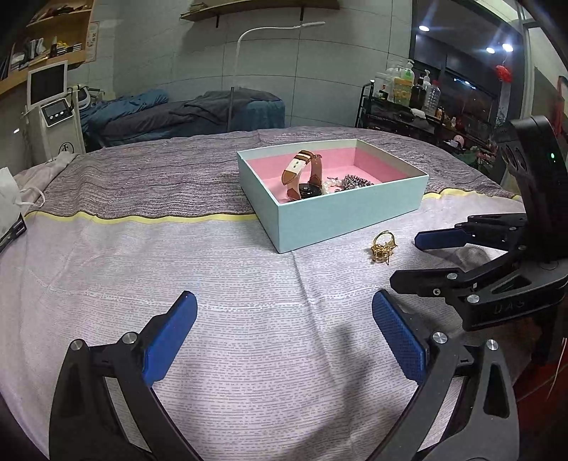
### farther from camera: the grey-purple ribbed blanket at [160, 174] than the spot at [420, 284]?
yes

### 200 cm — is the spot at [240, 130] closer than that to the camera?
yes

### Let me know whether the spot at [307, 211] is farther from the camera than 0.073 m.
yes

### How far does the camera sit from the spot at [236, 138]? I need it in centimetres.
Roughly 47.7 cm.

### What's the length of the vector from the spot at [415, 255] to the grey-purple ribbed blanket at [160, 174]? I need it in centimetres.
36.9 cm

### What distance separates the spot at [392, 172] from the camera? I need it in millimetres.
273 mm.

